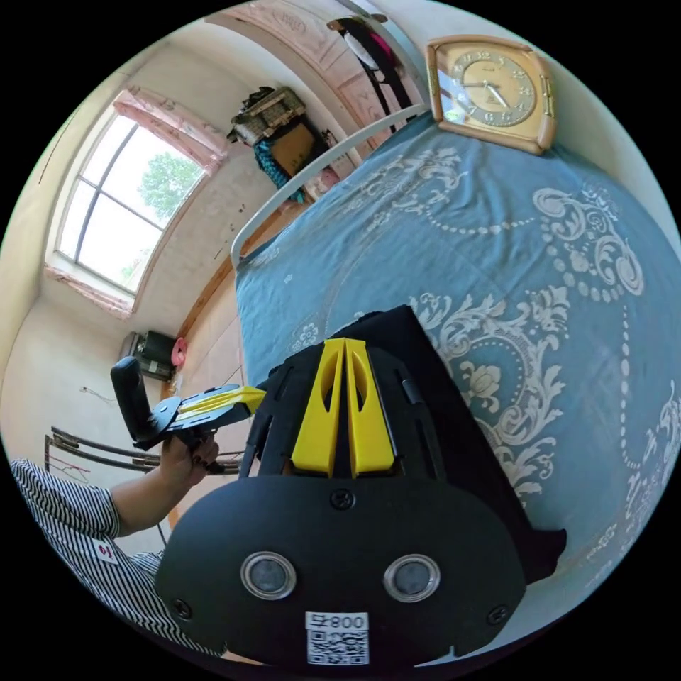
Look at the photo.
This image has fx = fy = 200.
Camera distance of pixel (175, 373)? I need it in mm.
Its depth is about 3170 mm.
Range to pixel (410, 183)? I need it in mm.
It's 409 mm away.
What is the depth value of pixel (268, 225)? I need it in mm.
Approximately 2558 mm.
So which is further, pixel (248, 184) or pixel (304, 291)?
pixel (248, 184)
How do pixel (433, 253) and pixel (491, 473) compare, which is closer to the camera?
It looks like pixel (491, 473) is nearer.
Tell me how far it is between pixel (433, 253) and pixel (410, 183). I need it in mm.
It's about 279 mm.
